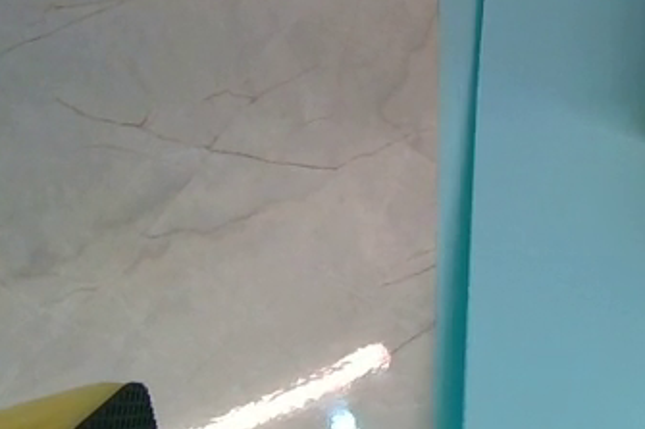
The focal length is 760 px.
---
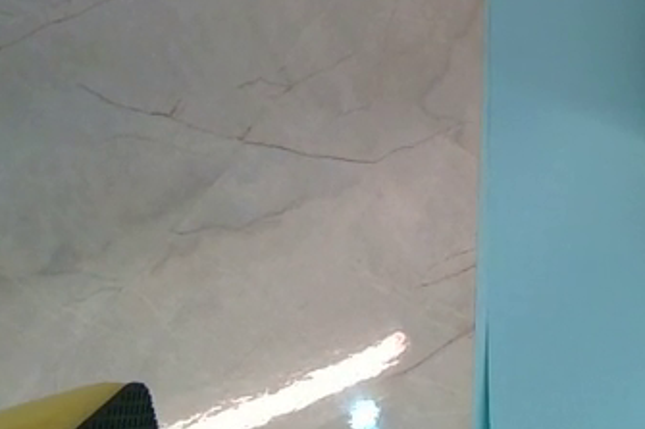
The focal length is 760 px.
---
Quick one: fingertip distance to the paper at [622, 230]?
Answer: Approximately 0.132 m.
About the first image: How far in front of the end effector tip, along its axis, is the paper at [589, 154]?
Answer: Approximately 0.133 m.
